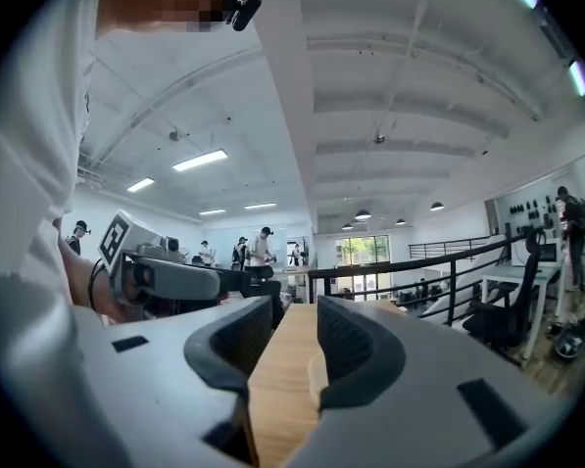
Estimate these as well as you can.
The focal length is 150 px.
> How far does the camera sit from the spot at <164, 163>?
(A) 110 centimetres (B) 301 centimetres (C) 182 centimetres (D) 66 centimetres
B
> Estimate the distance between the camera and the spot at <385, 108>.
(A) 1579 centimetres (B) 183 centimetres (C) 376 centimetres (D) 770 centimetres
B
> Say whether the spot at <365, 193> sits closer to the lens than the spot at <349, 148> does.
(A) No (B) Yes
A
